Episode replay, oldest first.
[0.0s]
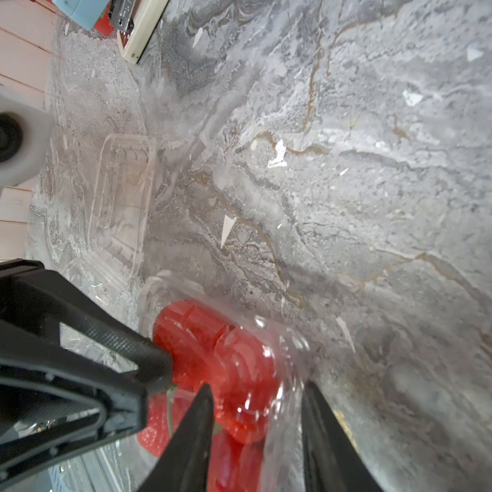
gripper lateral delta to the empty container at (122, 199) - left 13 centimeters
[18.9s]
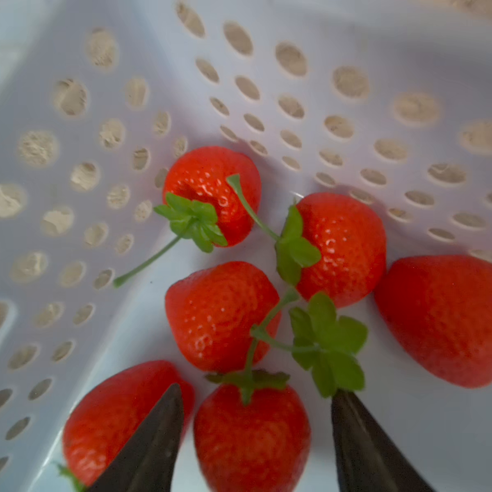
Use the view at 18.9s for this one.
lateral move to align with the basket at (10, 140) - left 6 centimeters
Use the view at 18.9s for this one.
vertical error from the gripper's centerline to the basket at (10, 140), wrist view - up 8 centimeters
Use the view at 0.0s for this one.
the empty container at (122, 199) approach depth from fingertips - 18 centimeters
